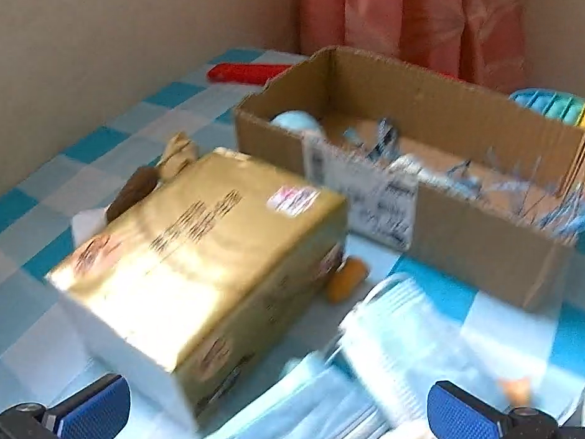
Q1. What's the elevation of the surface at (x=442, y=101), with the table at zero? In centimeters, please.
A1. Approximately 5.4 centimetres

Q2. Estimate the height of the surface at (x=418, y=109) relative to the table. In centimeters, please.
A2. Approximately 4.0 centimetres

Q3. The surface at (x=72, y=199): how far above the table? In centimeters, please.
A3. Approximately 0.0 centimetres

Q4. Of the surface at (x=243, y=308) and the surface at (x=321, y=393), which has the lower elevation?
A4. The surface at (x=321, y=393)

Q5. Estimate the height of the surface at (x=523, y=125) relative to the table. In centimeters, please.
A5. Approximately 5.9 centimetres

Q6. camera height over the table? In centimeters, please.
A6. Approximately 21.2 centimetres

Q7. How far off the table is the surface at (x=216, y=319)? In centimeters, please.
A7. Approximately 6.0 centimetres

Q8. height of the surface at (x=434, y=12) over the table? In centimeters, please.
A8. Approximately 4.9 centimetres

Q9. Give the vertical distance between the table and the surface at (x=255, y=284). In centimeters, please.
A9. Approximately 5.9 centimetres

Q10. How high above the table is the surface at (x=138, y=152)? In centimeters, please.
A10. Approximately 0.0 centimetres

